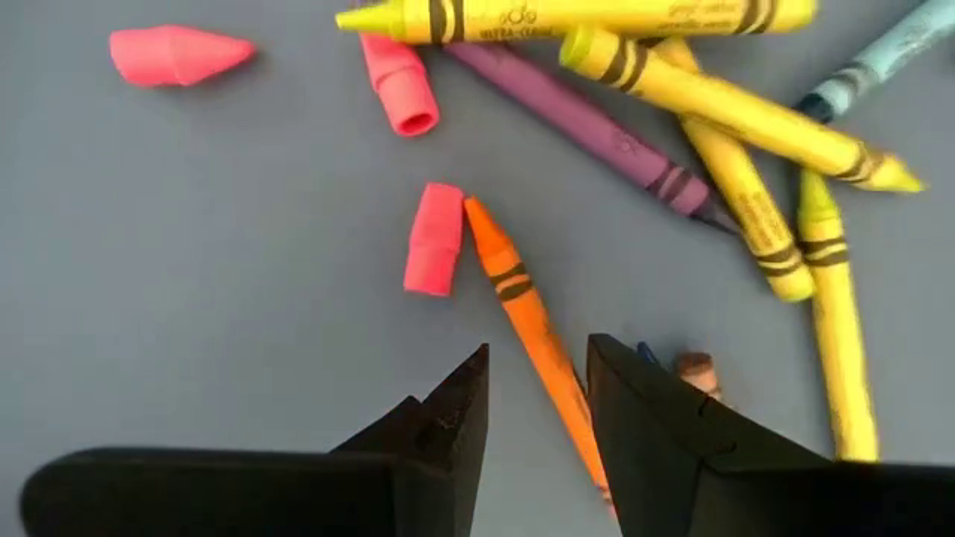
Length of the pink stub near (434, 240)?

2.5 centimetres

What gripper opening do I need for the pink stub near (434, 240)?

1.1 centimetres

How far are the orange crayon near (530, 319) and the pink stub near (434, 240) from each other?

2.8 centimetres

